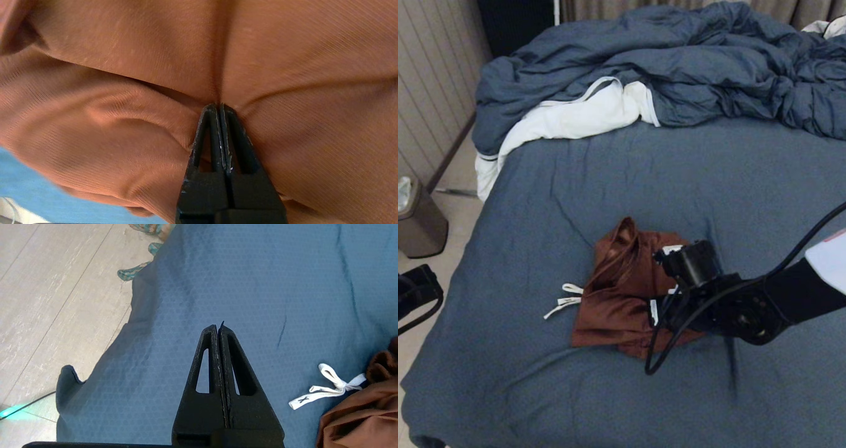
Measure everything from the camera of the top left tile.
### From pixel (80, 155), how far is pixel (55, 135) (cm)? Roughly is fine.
Approximately 2 cm.

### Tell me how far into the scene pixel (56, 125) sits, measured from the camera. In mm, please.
The depth is 126 mm.

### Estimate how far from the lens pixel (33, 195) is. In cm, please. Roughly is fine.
Looks like 18 cm.

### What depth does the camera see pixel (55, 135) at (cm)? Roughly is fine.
Somewhere near 13 cm.

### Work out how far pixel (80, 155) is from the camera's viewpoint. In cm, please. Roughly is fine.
Around 12 cm.

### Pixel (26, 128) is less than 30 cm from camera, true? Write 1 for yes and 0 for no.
1

